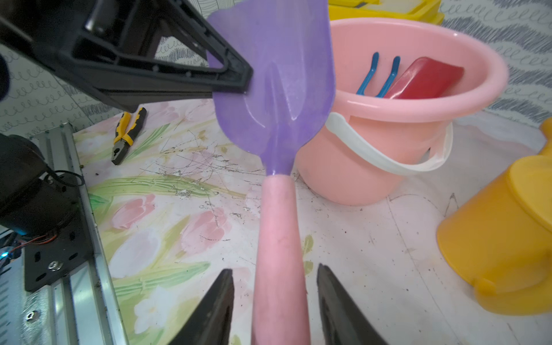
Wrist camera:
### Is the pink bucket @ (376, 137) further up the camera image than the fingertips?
Yes

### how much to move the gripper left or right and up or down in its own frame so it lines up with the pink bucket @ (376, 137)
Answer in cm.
right by 9.1, up by 3.4

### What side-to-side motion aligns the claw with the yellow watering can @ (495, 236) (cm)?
right by 21.1

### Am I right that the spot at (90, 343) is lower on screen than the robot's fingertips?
Yes

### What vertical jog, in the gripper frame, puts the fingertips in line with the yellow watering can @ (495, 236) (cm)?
down by 4.9

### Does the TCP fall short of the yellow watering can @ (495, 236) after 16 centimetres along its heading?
No

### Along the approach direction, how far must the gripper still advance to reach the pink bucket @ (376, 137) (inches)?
4.1

